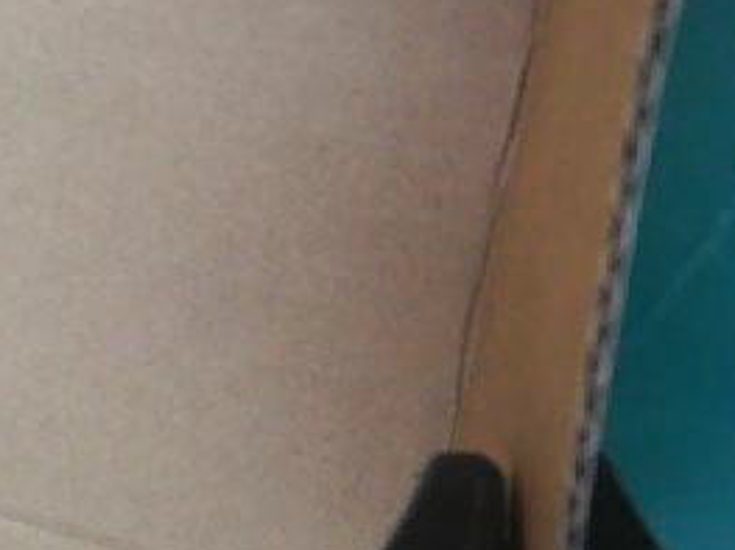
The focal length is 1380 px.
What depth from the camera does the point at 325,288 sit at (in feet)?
0.550

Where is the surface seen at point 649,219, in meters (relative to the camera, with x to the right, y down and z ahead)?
(0.032, -0.006, 0.156)

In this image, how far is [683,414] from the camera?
16.0 cm

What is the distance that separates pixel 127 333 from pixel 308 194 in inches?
1.18

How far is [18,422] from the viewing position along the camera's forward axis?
183mm

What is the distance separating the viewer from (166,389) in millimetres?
176

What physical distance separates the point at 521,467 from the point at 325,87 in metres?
0.066

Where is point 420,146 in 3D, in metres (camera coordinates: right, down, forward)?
(0.006, -0.015, 0.161)

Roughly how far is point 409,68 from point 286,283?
30mm

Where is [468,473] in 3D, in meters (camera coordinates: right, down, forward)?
(0.008, 0.016, 0.113)

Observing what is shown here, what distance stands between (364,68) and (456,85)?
1.1 cm

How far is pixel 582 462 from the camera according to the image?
0.303ft

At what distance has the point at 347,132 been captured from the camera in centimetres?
16.3

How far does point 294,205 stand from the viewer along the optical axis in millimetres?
167

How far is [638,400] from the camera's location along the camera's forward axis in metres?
0.161

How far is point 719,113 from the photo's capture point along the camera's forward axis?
0.495 ft
